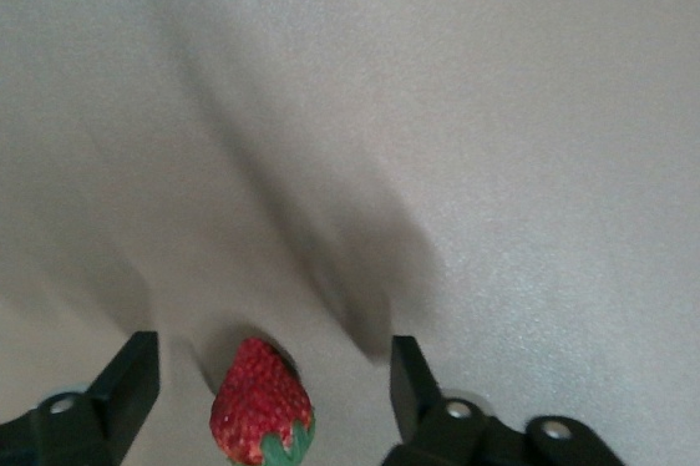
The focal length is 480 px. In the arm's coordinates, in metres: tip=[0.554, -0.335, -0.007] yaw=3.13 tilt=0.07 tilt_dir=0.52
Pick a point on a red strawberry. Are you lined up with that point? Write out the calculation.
Red strawberry: at (260, 413)
Spot straight below the gripper: (275, 369)
Offset right in the image ≈ -0.002 m
Offset up in the image ≈ -0.003 m
Image right, in the arm's axes = (cos(yaw), sin(yaw)) = (cos(3.13), sin(3.13)) = (-1.000, 0.012)
Image up, in the arm's axes = (-sin(yaw), cos(yaw)) = (-0.012, -1.000)
Move = offset right × image right + offset up × image up = -0.002 × (-1.000, 0.012) + (-0.003) × (-0.012, -1.000) = (0.002, 0.003) m
Target = tip + move = (0.554, -0.335) + (0.002, 0.003) = (0.556, -0.332) m
Length of the move = √(0.002² + 0.003²) = 0.004 m
Lined up (within 0.02 m)? 0.004 < 0.02, so yes
